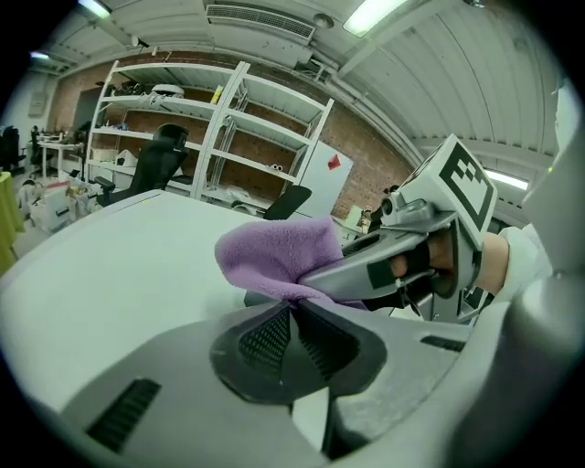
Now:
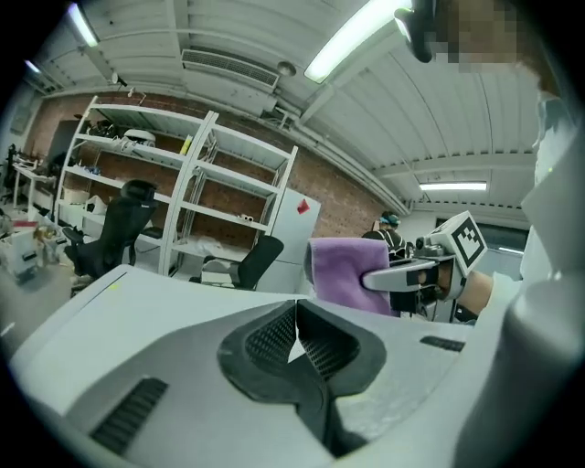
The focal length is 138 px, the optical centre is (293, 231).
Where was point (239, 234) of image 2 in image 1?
[267, 186]
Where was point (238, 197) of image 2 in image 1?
[267, 149]
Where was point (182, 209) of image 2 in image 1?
[212, 157]
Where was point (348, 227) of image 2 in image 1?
[378, 194]
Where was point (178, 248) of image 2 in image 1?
[207, 193]
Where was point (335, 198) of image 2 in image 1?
[368, 161]
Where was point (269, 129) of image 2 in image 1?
[303, 81]
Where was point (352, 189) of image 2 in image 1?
[388, 155]
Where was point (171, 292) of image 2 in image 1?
[202, 211]
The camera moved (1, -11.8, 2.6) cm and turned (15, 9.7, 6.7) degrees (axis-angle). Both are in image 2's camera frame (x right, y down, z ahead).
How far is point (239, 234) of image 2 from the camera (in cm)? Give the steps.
Match in image 1: (267, 186)
Lens distortion: small
Corrected for the turn = (267, 186) rotated by (-15, -9.7, -6.7) degrees = (240, 227)
Shift in y = 227 - 234 = -7 px, too small to triangulate
Depth by eye ≈ 196.9 cm
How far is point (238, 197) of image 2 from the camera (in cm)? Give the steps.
Match in image 1: (267, 149)
Lens distortion: too large to triangulate
Depth by eye ≈ 189.1 cm
